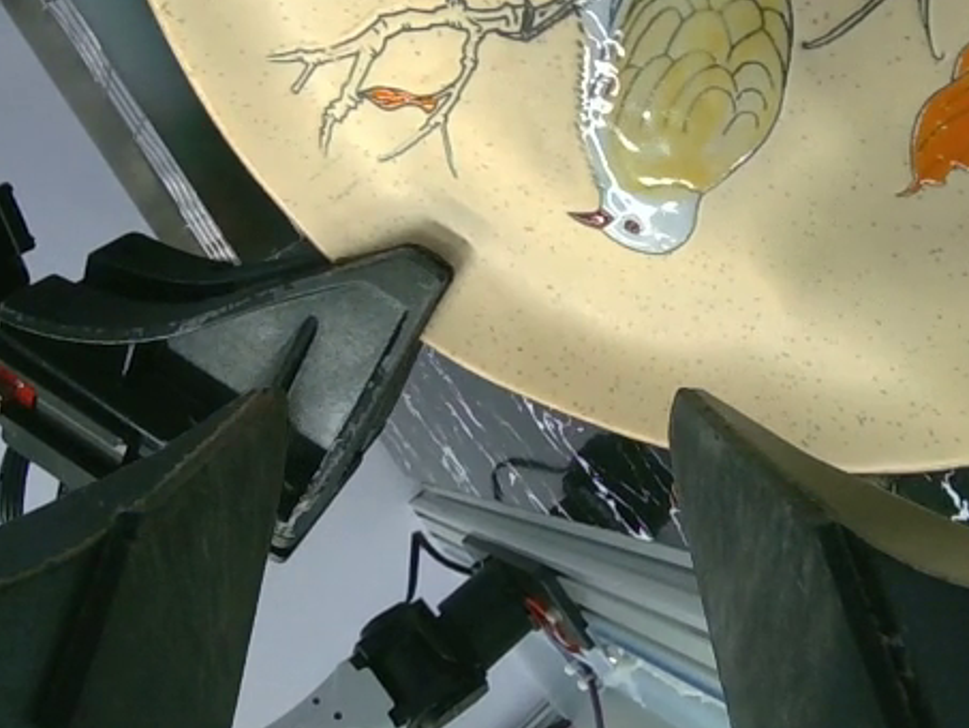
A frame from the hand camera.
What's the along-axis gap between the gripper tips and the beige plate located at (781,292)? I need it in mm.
approx. 21 mm

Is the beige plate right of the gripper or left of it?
right

